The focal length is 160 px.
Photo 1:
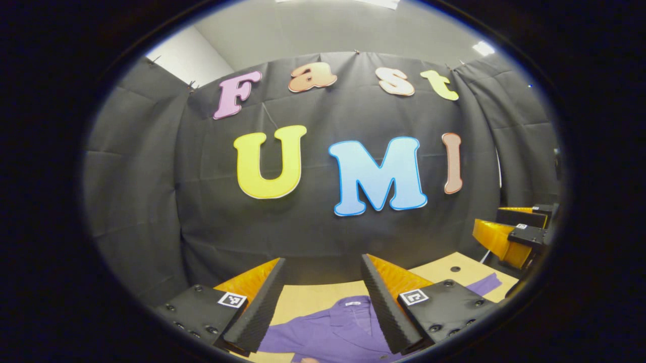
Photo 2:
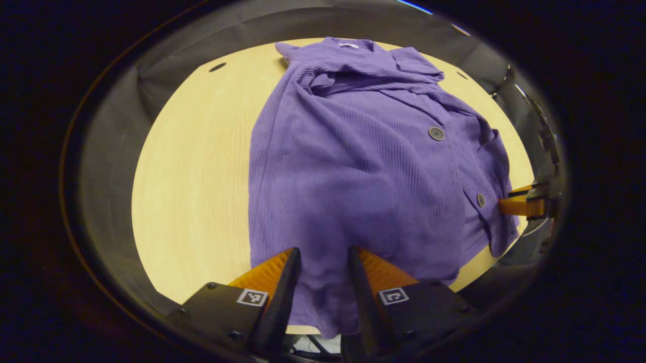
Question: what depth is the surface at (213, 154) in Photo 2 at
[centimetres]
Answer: 18.7

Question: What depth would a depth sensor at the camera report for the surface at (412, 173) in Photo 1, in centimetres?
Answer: 81.0

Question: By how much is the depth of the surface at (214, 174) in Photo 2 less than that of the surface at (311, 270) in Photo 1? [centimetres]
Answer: 67.7

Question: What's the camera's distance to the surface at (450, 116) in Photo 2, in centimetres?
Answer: 18.9

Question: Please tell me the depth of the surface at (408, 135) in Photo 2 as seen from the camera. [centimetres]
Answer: 17.9

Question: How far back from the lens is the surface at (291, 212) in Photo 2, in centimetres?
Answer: 15.5

